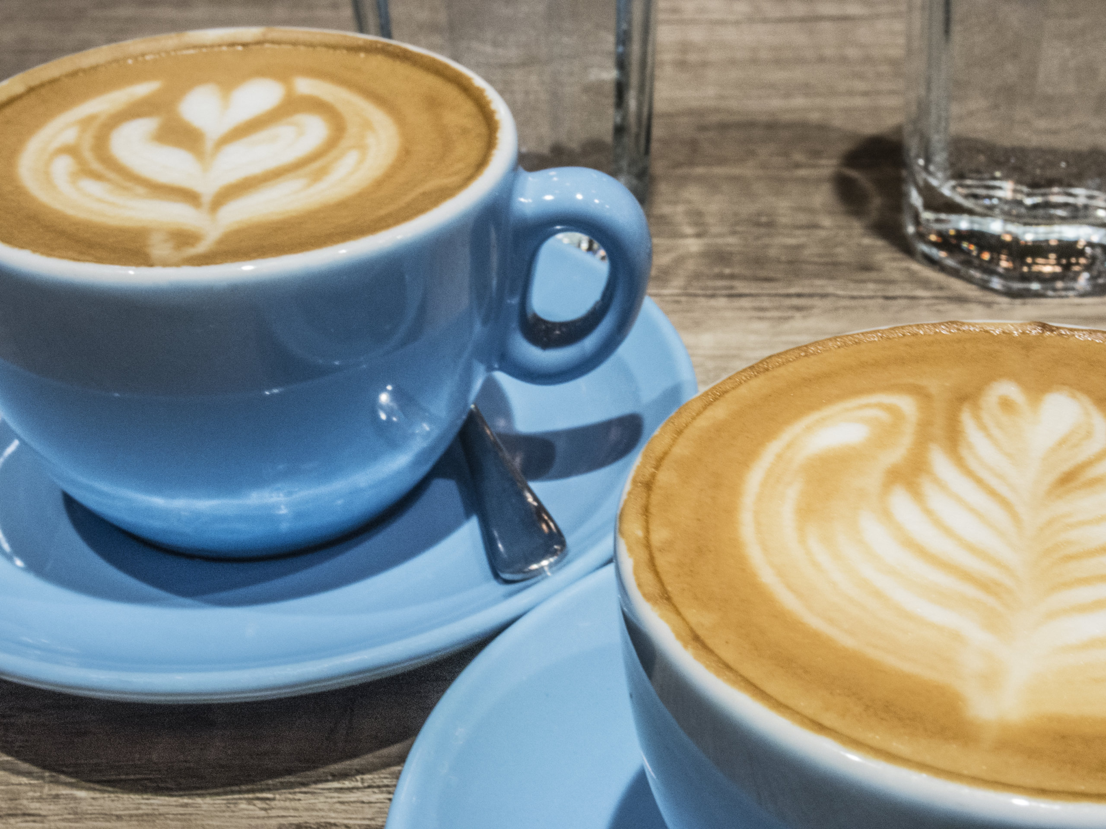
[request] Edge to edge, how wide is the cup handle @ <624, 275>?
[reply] roughly 2.4 centimeters
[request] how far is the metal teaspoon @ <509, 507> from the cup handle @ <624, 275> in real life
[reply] roughly 4.6 centimeters
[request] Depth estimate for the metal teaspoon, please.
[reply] roughly 29.5 centimeters
